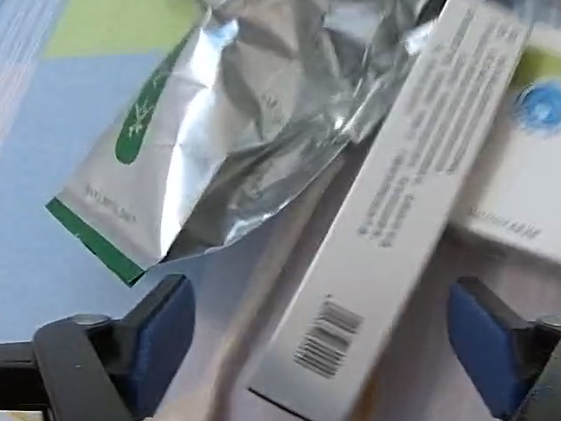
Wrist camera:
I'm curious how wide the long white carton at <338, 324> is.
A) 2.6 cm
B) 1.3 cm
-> A)
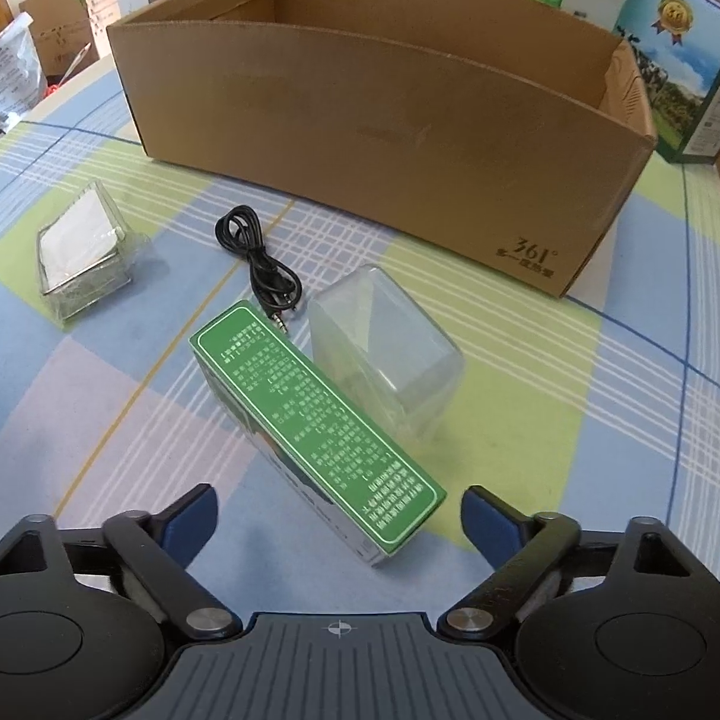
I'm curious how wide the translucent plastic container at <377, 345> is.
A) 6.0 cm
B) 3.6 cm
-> A)
